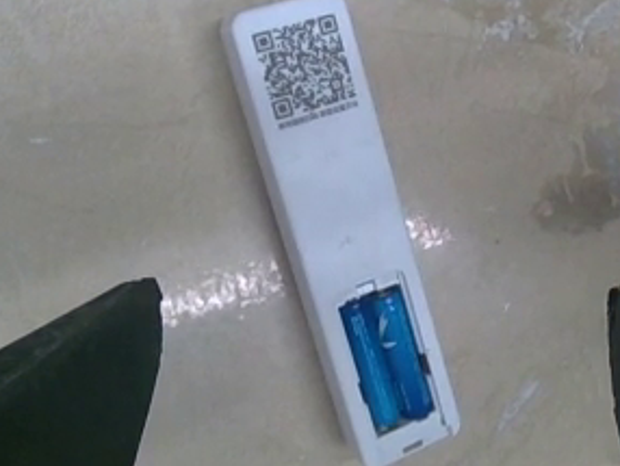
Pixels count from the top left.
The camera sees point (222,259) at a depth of twenty-seven centimetres.
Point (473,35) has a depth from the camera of twenty-eight centimetres.
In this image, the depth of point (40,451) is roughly eleven centimetres.
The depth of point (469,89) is twenty-eight centimetres.
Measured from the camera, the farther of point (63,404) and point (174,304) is point (174,304).
